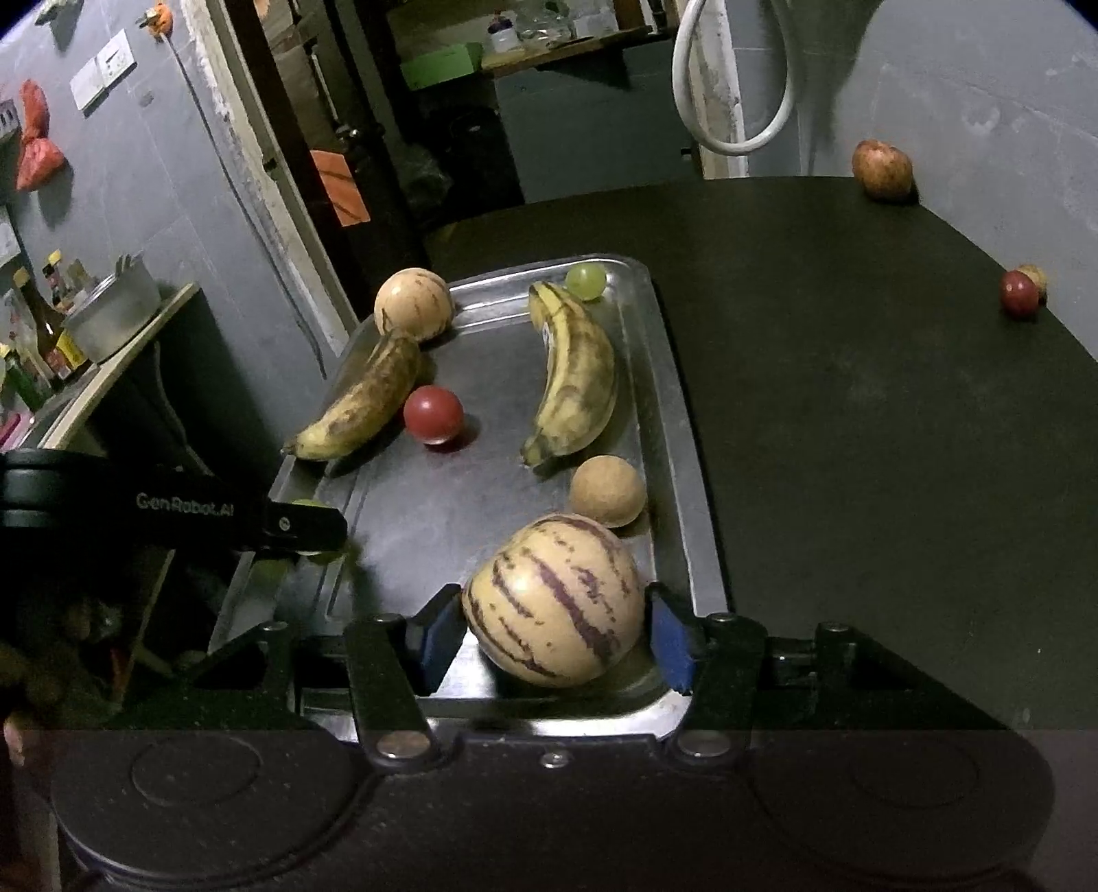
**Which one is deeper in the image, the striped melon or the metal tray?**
the metal tray

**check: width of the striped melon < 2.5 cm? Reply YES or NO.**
NO

